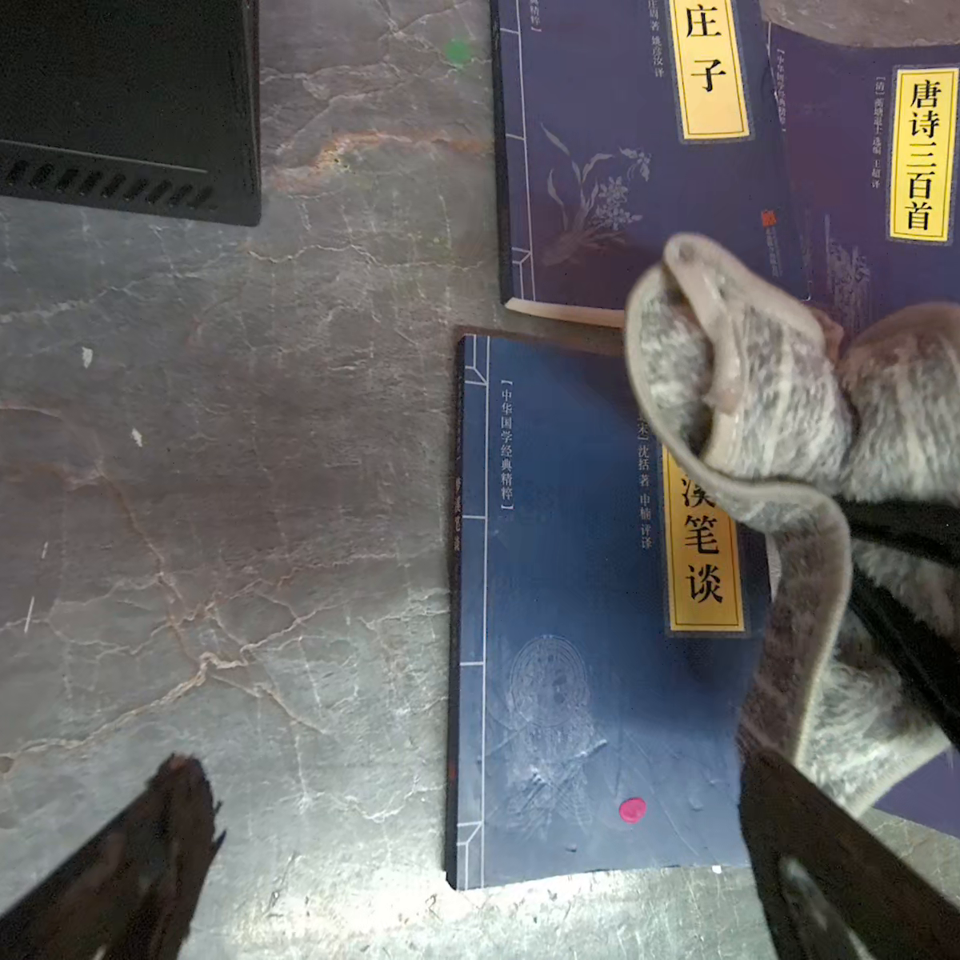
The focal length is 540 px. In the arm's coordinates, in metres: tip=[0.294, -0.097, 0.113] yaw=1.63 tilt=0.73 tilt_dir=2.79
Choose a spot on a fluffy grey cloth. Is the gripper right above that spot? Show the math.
Fluffy grey cloth: at (806, 425)
Where the gripper would land: (381, 684)
Gap right in the image ≈ 0.098 m
Gap up in the image ≈ 0.071 m
Image right, in the arm's axes = (cos(yaw), sin(yaw)) = (cos(1.63), sin(1.63)) = (-0.059, 0.998)
Image up, in the arm's axes = (-sin(yaw), cos(yaw)) = (-0.998, -0.059)
Move = gap right × image right + gap up × image up = 0.098 × (-0.059, 0.998) + 0.071 × (-0.998, -0.059) = (-0.077, 0.094) m
Target = tip + move = (0.294, -0.097) + (-0.077, 0.094) = (0.217, -0.003) m
Length of the move = √((-0.077)² + 0.094²) = 0.122 m
Lined up (within 0.02 m)? 0.122 ≥ 0.02, so no
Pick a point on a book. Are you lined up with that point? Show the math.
Book: at (635, 105)
Where the gripper would land: (381, 684)
Gap right in the image ≈ 0.106 m
Gap up in the image ≈ 0.233 m
Image right, in the arm's axes = (cos(yaw), sin(yaw)) = (cos(1.63), sin(1.63)) = (-0.059, 0.998)
Image up, in the arm's axes = (-sin(yaw), cos(yaw)) = (-0.998, -0.059)
Move = gap right × image right + gap up × image up = 0.106 × (-0.059, 0.998) + 0.233 × (-0.998, -0.059) = (-0.239, 0.092) m
Target = tip + move = (0.294, -0.097) + (-0.239, 0.092) = (0.055, -0.005) m
Length of the move = √((-0.239)² + 0.092²) = 0.256 m
Lined up (within 0.02 m)? 0.256 ≥ 0.02, so no
